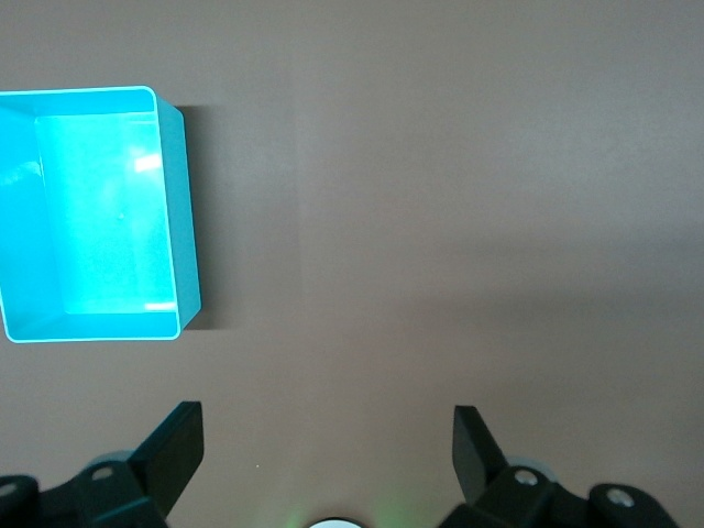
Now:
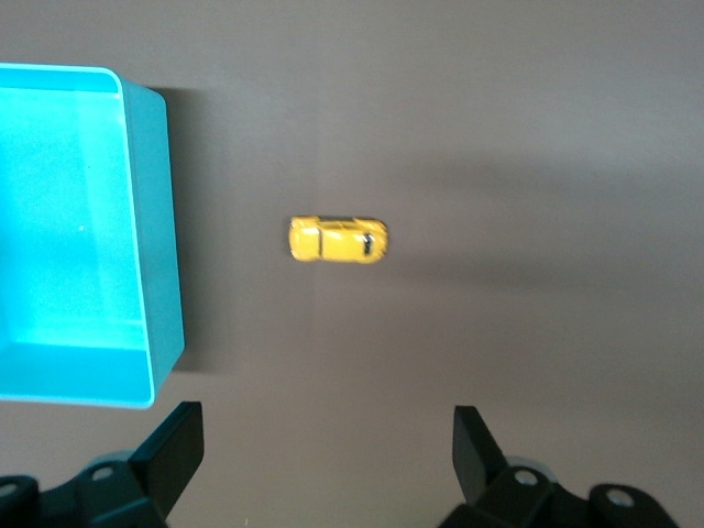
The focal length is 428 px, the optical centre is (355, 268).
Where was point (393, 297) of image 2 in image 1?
[363, 255]
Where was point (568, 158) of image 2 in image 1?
[484, 136]
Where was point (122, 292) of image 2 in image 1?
[151, 267]
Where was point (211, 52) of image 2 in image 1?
[217, 80]
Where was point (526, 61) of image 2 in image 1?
[442, 68]
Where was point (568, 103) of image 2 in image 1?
[477, 96]
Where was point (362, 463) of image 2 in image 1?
[352, 405]
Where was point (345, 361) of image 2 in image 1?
[330, 312]
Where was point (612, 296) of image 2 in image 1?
[536, 241]
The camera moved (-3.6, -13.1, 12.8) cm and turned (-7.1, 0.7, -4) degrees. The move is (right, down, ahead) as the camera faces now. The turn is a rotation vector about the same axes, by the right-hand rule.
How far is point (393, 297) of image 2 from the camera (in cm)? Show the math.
Same point in image 1: (363, 255)
Lens distortion: small
Without the rotation = (363, 255) rotated by (7.1, -0.7, 4) degrees = (361, 202)
Shift in y = 202 − 297 = -95 px
Pixels from centre = 202 − 268 = -66 px
Depth = (focal length × move down − pixels from centre × move ahead) / shift = (428 × (-13.1) − (-66) × 12.8) / (-95) = (-5606.8 − (-844.8)) / (-95) = -4762 / (-95) = 50.1 cm
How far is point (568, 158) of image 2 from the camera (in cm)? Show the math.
Same point in image 1: (484, 136)
Lens distortion: small
Without the rotation = (484, 136) rotated by (7.1, -0.7, 4) degrees = (495, 86)
Shift in x = 495 − 568 = -73 px
Pixels from centre = 495 − 355 = 140 px
Depth = (focal length × move right − pixels from centre × move ahead) / shift = (428 × (-3.6) − 140 × 12.8) / (-73) = (-1540.8 − 1792) / (-73) = -3332.8 / (-73) = 45.7 cm
